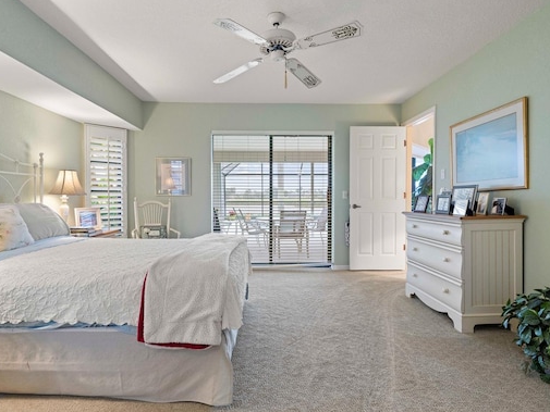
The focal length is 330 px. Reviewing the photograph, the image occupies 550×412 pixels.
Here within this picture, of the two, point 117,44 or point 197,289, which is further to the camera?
point 117,44

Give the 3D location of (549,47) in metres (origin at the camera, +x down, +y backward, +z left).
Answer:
(-1.15, -2.44, -1.98)

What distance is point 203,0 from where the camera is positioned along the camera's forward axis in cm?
233

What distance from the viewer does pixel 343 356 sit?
2.35 m

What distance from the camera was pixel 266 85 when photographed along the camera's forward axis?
164 inches

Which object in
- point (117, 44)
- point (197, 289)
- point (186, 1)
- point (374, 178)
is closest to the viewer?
point (197, 289)

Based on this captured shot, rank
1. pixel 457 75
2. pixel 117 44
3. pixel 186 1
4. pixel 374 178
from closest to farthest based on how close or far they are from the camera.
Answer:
pixel 186 1 → pixel 117 44 → pixel 457 75 → pixel 374 178

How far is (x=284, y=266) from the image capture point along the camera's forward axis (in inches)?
203

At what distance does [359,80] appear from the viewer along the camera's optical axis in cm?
405

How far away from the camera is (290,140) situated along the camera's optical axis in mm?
5174

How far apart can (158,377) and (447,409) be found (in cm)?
154

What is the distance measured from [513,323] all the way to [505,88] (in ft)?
6.48

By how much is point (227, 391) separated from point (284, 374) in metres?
0.47

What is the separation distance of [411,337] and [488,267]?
0.87 m

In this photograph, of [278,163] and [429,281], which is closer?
[429,281]

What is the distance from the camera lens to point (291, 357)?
232cm

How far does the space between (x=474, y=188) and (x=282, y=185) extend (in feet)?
9.17

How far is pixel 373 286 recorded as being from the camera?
4.16 meters

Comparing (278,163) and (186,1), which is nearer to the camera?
(186,1)

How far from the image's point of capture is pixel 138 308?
5.58 ft

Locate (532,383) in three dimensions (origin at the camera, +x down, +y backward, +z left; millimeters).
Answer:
(1053, -2028, -1523)

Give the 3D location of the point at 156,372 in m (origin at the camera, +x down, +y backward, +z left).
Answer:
(0.89, -1.77, 0.64)

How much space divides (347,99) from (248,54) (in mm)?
2080
